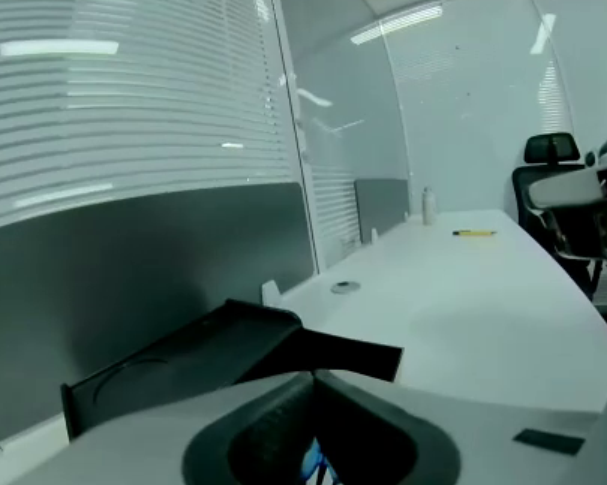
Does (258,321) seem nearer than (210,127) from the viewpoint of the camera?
Yes

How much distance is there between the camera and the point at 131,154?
0.947 ft

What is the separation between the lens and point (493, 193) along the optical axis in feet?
3.967

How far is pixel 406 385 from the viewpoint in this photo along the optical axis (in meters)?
0.202

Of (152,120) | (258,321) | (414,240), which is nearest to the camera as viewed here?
(258,321)

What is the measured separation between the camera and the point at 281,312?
0.263m

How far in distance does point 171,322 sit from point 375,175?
940 mm

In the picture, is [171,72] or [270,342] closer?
[270,342]

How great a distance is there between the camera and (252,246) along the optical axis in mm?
421

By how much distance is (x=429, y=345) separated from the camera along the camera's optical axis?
256 mm

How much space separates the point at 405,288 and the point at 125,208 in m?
0.497

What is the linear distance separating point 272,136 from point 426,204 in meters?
0.894

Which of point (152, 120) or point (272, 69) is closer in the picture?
point (152, 120)

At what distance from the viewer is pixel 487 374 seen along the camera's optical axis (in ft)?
0.589

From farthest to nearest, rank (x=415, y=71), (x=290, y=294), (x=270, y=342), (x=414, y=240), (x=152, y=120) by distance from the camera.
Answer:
1. (x=415, y=71)
2. (x=414, y=240)
3. (x=290, y=294)
4. (x=152, y=120)
5. (x=270, y=342)

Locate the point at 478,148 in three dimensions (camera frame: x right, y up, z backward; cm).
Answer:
(114.5, 63.3, -121.4)

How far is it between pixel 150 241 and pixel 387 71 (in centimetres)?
174.3

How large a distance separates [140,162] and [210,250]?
180 mm

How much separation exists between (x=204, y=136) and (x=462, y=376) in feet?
1.746

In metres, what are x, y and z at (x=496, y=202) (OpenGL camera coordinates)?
(1.262, 0.277, -1.206)

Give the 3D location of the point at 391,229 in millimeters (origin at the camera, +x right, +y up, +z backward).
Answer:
(431, 65, -1062)

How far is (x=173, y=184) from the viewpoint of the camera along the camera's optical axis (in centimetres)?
34.4

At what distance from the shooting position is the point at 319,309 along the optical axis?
418 mm
